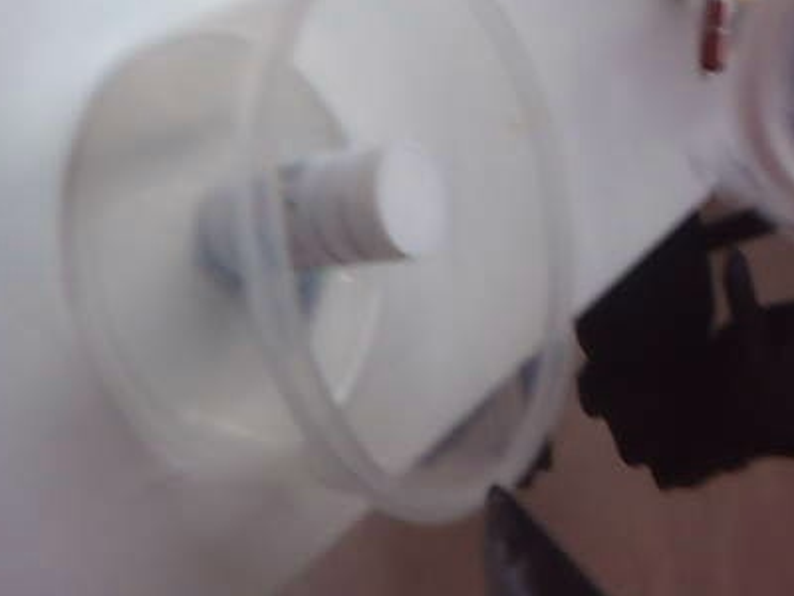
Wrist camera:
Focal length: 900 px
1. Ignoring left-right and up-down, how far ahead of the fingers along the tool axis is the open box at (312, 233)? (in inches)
5.5 in
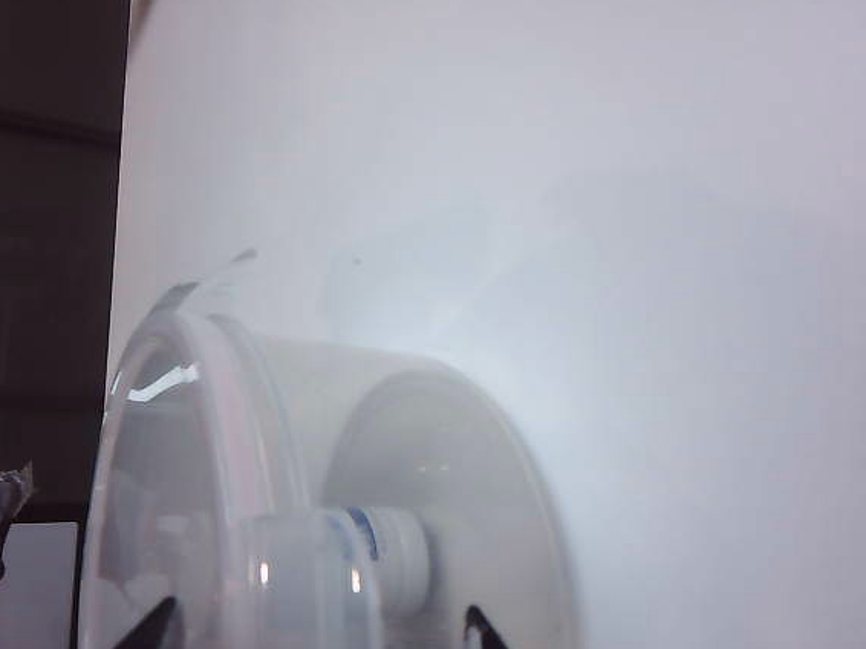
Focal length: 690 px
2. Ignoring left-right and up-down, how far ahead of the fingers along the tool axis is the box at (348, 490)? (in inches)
5.0 in
